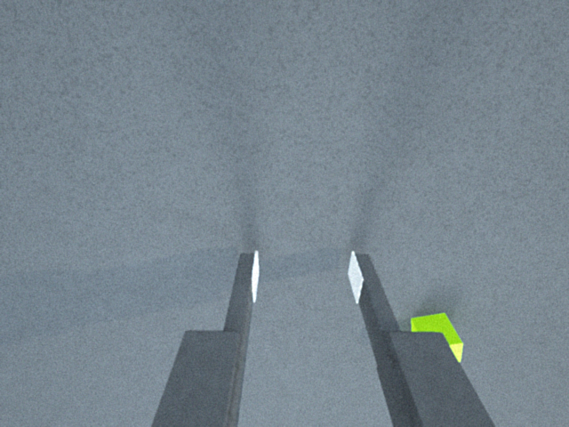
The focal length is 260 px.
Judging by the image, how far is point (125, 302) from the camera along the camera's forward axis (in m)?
0.15

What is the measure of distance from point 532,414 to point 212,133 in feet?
1.13

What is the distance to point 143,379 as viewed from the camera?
20.0cm

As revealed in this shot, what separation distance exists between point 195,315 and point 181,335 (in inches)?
0.95

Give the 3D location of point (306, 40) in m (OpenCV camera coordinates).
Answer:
(0.007, -0.056, 0.085)

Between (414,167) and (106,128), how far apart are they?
4.81 inches

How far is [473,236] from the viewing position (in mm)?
127

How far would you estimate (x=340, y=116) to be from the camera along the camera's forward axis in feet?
0.32

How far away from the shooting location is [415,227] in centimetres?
12.4

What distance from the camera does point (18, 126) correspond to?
10.0 cm

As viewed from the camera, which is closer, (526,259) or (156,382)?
(526,259)

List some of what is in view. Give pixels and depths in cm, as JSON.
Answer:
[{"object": "block", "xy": [439, 325], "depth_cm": 15.3}]

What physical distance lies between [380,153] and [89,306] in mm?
179

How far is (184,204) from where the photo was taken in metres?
0.12

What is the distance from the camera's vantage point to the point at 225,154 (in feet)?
0.35

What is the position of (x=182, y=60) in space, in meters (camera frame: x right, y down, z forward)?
(-0.034, -0.051, 0.088)

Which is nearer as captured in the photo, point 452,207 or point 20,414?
point 452,207

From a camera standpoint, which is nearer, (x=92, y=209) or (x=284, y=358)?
(x=92, y=209)
